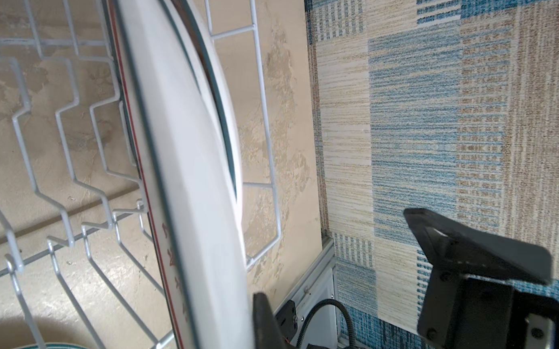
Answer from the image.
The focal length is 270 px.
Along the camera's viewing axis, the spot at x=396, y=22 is 51.0 centimetres out.
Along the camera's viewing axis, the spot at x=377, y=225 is 65.0 centimetres out.
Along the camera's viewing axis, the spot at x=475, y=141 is 50.5 centimetres out.
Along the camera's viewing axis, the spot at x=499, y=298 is 20.3 centimetres out.
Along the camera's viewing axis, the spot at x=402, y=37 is 51.2 centimetres out.
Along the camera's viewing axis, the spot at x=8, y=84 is 17.4 centimetres out.
